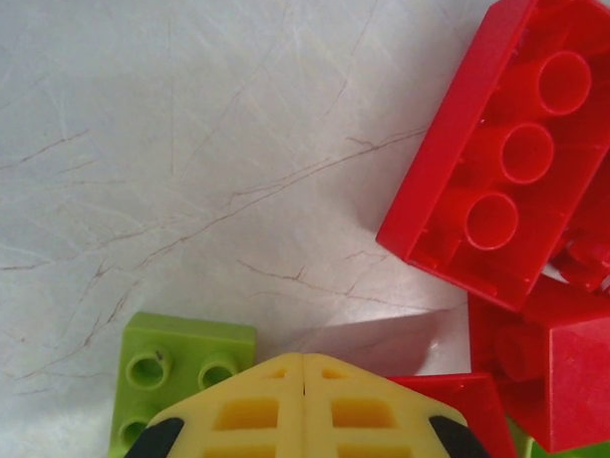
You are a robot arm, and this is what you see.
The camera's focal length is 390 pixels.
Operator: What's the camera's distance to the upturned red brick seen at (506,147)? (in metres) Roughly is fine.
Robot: Depth: 0.08 metres.
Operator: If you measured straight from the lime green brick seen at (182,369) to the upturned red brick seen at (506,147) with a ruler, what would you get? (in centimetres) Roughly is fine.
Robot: Around 9 centimetres.
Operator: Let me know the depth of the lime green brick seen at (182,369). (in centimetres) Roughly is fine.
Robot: 9 centimetres from the camera.
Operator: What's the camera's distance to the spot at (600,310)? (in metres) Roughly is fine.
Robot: Depth: 0.08 metres.
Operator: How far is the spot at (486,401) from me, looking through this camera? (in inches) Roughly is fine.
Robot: Depth: 4 inches.
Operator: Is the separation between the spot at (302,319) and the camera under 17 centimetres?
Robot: yes
